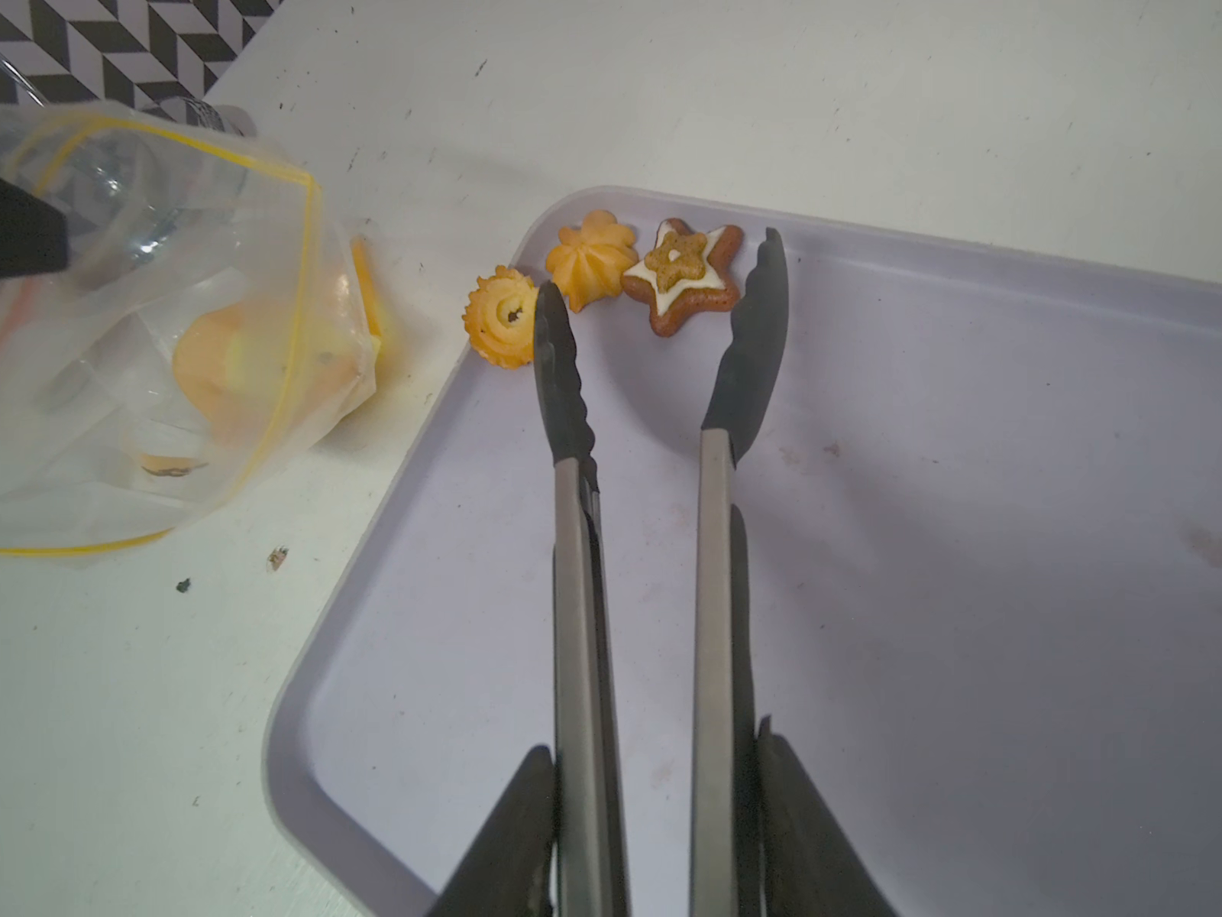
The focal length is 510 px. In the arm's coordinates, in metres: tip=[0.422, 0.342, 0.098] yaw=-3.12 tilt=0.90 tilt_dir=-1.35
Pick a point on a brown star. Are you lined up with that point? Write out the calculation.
Brown star: at (682, 274)
Where the gripper would land if it went straight down: (612, 764)
Error right in the image ≈ 0.014 m
Error up in the image ≈ 0.161 m
Image right, in the arm's axes = (cos(yaw), sin(yaw)) = (cos(-3.12), sin(-3.12)) = (-1.000, -0.022)
Image up, in the arm's axes = (-sin(yaw), cos(yaw)) = (0.022, -1.000)
Move = error right × image right + error up × image up = 0.014 × (-1.000, -0.022) + 0.161 × (0.022, -1.000) = (-0.010, -0.161) m
Target = tip + move = (0.422, 0.342) + (-0.010, -0.161) = (0.412, 0.181) m
Distance to move = √((-0.010)² + (-0.161)²) = 0.161 m
Lined up (within 0.02 m)? 0.161 ≥ 0.02, so no
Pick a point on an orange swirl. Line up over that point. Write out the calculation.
Orange swirl: at (591, 266)
Where the gripper would land if it went straight down: (612, 764)
Error right in the image ≈ -0.024 m
Error up in the image ≈ 0.175 m
Image right, in the arm's axes = (cos(yaw), sin(yaw)) = (cos(-3.12), sin(-3.12)) = (-1.000, -0.022)
Image up, in the arm's axes = (-sin(yaw), cos(yaw)) = (0.022, -1.000)
Move = error right × image right + error up × image up = -0.024 × (-1.000, -0.022) + 0.175 × (0.022, -1.000) = (0.028, -0.174) m
Target = tip + move = (0.422, 0.342) + (0.028, -0.174) = (0.450, 0.168) m
Distance to move = √(0.028² + (-0.174)²) = 0.176 m
Lined up before moving (within 0.02 m)? 0.176 ≥ 0.02, so no
